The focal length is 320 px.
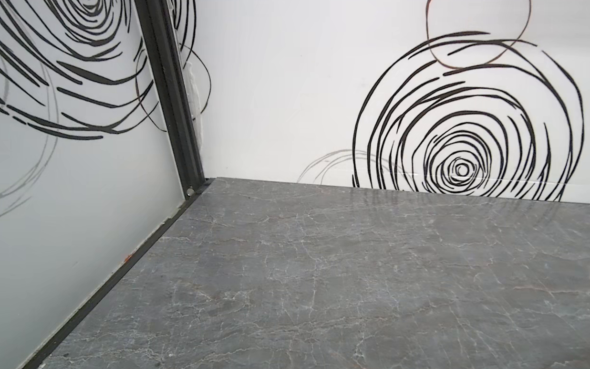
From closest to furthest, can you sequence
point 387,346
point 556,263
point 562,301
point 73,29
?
point 387,346 < point 562,301 < point 556,263 < point 73,29

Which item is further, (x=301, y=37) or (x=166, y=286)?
(x=301, y=37)

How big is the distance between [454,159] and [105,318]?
0.474 metres

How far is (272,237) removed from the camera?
0.383 metres

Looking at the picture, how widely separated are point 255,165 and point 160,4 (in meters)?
0.244

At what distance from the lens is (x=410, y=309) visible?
274 millimetres

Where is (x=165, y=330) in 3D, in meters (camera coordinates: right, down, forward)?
(-0.112, 0.119, 0.273)

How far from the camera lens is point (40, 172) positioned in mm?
331

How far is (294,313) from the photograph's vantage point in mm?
279

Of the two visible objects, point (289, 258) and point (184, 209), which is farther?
point (184, 209)

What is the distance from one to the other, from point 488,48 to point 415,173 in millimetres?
177

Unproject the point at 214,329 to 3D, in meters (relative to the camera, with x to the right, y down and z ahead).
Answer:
(-0.069, 0.118, 0.271)

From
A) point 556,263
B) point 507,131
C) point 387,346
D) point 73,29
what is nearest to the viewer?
point 387,346

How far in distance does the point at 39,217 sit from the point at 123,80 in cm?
19.1

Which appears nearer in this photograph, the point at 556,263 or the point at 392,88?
the point at 556,263

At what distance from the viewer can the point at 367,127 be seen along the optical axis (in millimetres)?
491

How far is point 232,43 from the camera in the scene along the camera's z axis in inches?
19.59

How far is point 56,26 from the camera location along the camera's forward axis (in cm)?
35.0

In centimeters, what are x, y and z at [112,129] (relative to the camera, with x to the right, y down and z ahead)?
(-22.5, -6.1, 41.8)

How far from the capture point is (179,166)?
1.776 feet

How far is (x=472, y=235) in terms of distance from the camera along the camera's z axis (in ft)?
1.192

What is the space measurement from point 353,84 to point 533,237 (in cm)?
29.6

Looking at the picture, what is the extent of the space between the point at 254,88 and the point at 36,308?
0.370m
